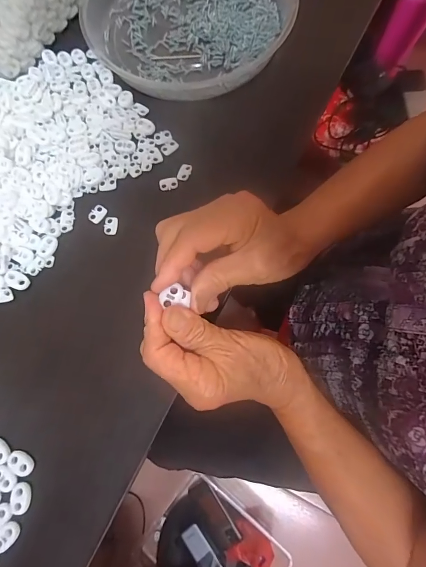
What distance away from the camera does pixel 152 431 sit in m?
0.288

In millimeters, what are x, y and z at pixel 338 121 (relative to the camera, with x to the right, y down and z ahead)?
(271, -349, 740)

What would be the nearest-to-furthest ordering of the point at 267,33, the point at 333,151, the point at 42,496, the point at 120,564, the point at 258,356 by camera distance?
the point at 258,356 < the point at 42,496 < the point at 267,33 < the point at 333,151 < the point at 120,564

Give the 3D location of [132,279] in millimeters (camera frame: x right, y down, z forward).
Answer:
(-78, -3, 334)

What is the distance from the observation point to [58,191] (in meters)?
0.337

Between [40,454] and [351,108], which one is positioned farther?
[351,108]

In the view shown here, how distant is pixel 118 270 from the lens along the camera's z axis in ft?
1.099

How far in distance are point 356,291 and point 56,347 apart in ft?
0.965

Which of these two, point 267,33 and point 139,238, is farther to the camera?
point 267,33

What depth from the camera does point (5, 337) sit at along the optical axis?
1.035ft

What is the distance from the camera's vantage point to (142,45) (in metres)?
0.403

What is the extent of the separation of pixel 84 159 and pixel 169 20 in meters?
0.214

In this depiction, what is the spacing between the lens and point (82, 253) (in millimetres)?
335

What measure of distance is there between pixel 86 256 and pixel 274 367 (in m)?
0.210

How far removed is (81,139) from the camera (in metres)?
0.361

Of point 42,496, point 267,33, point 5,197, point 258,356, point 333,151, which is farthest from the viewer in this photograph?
point 333,151

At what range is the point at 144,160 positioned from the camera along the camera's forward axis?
361 mm

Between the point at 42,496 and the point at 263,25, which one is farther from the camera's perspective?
the point at 263,25

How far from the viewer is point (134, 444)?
28.5 centimetres

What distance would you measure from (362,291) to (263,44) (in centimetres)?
29.7

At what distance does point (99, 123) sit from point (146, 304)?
240mm

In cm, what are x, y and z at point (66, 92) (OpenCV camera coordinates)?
(-16.4, -21.4, 38.4)

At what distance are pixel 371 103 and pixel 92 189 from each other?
64.8 cm
